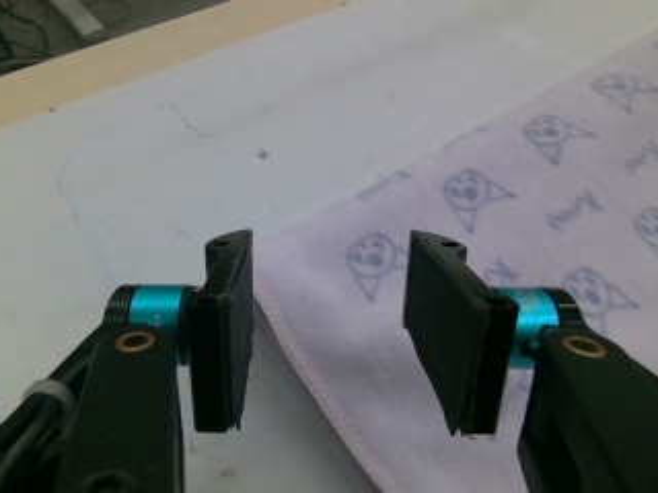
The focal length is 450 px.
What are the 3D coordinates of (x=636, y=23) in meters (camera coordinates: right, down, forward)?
(0.201, -0.147, 0.312)

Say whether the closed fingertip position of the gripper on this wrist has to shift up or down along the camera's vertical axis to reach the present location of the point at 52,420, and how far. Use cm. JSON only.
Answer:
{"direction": "down", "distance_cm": 1.7}

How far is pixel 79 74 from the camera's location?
0.254 metres

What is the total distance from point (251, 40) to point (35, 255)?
18.2 centimetres

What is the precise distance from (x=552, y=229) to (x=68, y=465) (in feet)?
0.621

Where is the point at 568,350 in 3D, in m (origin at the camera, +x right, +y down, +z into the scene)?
(0.037, 0.016, 0.072)

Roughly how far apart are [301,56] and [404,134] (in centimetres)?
8.7

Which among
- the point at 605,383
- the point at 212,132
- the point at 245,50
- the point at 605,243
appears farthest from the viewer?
the point at 245,50

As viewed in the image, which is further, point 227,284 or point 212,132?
point 212,132

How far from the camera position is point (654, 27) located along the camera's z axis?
31.1 centimetres

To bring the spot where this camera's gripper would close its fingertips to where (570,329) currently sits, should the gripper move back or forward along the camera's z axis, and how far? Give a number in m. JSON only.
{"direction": "back", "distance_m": 0.036}

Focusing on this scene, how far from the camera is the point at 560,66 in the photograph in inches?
11.00

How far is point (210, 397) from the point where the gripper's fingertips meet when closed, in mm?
46

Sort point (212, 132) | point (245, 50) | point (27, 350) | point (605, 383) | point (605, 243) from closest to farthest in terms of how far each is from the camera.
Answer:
point (605, 383)
point (27, 350)
point (605, 243)
point (212, 132)
point (245, 50)

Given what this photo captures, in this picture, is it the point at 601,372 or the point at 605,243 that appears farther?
the point at 605,243

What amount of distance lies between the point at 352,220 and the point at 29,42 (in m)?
1.607

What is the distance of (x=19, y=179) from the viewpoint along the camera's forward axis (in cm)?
20.5

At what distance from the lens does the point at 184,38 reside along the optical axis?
280mm

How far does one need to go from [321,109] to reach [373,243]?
9.9cm

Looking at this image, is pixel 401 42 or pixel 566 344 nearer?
pixel 566 344

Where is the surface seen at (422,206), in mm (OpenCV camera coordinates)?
(38, -17, 191)

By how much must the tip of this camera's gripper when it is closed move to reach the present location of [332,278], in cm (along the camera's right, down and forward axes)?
(0.2, 0.5, 5.9)

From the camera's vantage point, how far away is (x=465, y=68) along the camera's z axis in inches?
10.71

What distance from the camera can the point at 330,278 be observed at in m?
0.172

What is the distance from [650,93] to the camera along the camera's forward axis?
0.234 metres

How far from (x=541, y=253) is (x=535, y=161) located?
0.150 feet

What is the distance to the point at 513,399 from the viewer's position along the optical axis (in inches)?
6.38
